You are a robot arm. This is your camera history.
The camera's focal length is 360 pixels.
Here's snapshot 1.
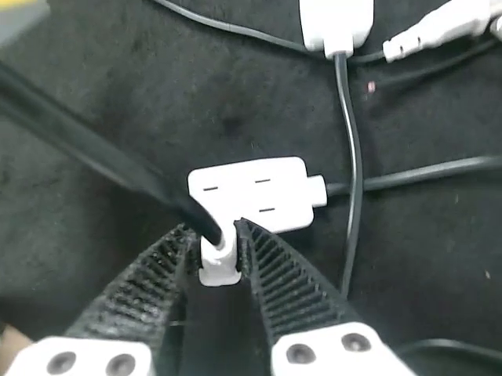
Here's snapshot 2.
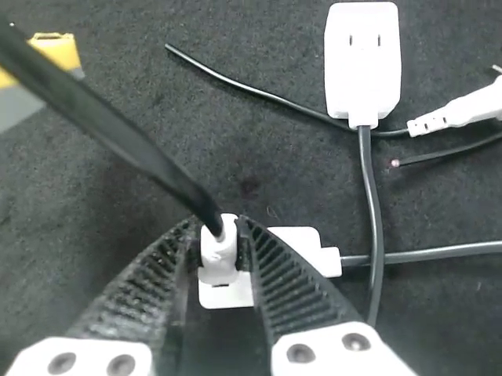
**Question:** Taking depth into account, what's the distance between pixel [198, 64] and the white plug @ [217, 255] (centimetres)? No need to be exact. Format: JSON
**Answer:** {"result_cm": 10}

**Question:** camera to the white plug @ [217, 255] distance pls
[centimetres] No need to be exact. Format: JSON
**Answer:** {"result_cm": 12}

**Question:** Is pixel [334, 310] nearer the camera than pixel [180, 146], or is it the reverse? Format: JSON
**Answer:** {"result": "pixel [334, 310]"}

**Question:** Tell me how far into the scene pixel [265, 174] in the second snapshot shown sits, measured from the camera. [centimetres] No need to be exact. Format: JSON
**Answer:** {"result_cm": 16}

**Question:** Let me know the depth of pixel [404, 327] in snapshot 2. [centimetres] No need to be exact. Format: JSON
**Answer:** {"result_cm": 14}

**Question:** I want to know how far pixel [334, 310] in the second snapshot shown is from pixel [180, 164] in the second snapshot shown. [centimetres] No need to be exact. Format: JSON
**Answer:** {"result_cm": 11}

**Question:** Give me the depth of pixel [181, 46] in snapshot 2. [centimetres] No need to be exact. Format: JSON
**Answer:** {"result_cm": 18}

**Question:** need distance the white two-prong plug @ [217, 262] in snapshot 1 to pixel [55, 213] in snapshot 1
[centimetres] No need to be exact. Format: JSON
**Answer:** {"result_cm": 11}

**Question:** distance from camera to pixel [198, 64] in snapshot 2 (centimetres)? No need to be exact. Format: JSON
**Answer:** {"result_cm": 18}

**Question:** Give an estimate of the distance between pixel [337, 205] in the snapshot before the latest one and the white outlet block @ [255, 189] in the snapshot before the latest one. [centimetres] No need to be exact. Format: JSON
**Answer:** {"result_cm": 4}

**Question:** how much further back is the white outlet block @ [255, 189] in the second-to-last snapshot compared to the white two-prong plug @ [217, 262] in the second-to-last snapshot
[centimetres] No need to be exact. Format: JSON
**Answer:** {"result_cm": 3}

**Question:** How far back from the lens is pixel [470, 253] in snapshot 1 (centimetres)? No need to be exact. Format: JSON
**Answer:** {"result_cm": 15}

